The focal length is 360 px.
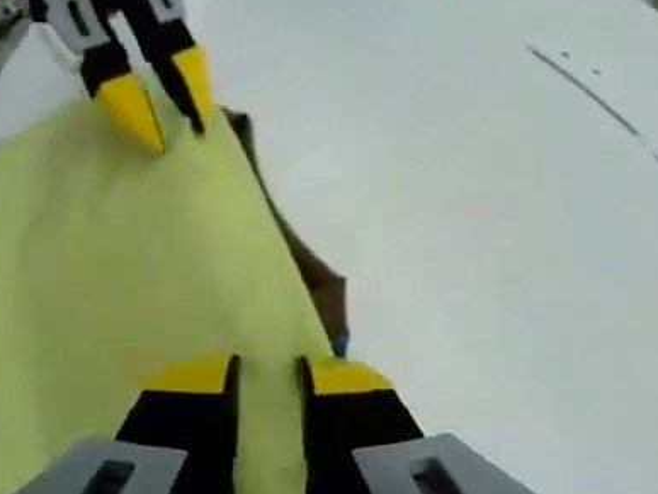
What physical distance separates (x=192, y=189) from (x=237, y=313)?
7.4cm

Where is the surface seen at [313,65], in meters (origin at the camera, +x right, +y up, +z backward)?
(-0.008, 0.134, -0.244)

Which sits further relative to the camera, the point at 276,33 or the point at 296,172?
the point at 276,33

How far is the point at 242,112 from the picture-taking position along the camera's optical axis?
218 millimetres

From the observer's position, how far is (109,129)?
0.680ft

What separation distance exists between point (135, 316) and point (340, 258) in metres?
0.093

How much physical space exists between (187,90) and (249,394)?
6.25 inches

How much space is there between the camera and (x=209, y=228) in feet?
0.525

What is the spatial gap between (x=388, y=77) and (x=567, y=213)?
14.9 centimetres

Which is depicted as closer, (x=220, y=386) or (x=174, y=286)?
(x=220, y=386)

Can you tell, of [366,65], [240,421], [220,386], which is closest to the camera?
[220,386]

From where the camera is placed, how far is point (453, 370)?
0.424 feet

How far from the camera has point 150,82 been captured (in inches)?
9.52

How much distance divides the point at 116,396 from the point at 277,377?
0.214ft

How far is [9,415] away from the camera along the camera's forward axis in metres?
0.102

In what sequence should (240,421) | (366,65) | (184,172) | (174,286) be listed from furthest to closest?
(366,65)
(184,172)
(174,286)
(240,421)

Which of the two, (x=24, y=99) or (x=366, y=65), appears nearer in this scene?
(x=366, y=65)

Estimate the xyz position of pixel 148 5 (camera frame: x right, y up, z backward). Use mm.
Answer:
(-97, 134, -150)

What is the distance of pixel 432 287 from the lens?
0.488 ft

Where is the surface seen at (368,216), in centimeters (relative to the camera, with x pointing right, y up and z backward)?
(1.9, 1.4, -16.9)

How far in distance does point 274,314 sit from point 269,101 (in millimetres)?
151

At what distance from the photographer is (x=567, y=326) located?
13.3 cm

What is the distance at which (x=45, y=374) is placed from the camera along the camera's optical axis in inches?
4.59
